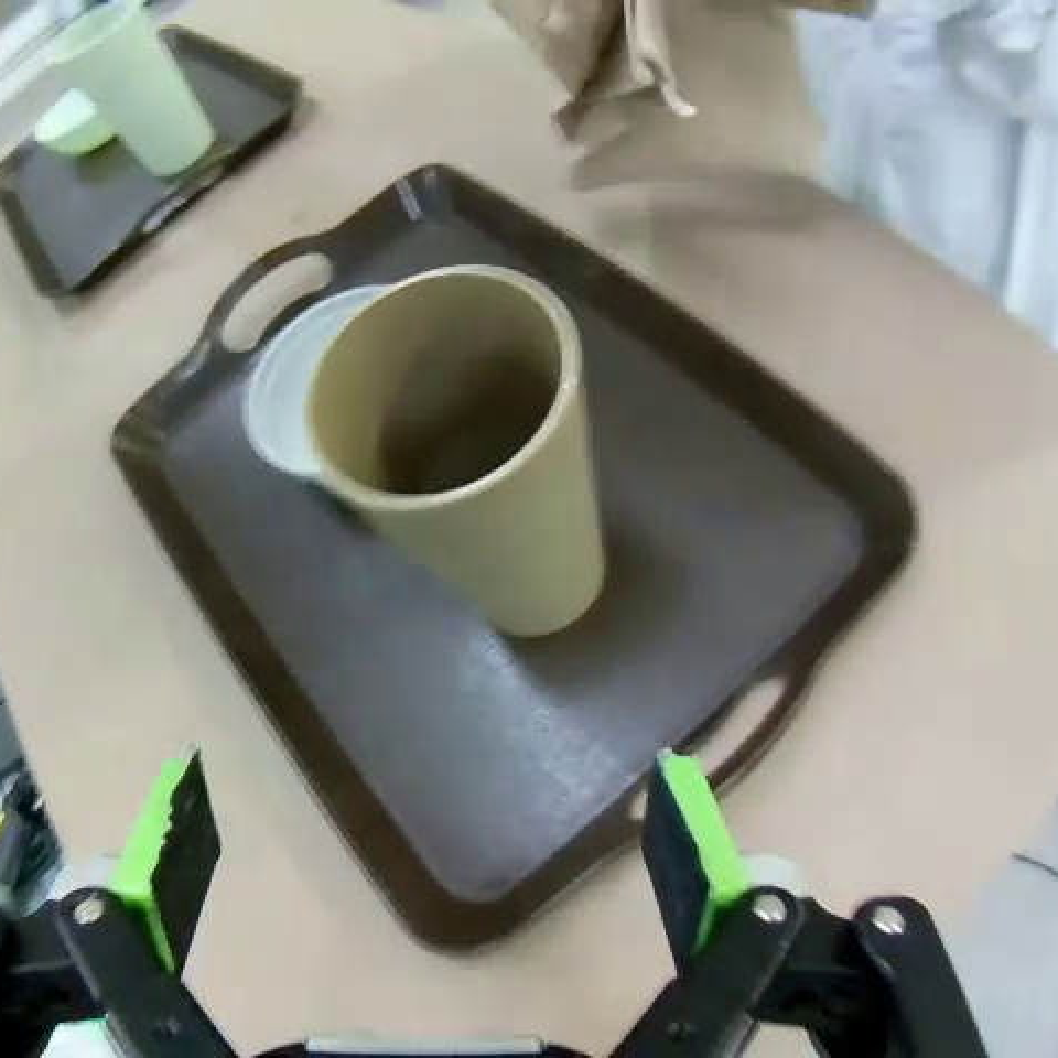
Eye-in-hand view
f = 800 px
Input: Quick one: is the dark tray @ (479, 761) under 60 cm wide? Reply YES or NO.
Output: YES
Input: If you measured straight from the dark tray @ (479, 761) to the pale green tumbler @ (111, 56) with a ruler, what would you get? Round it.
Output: 57 cm
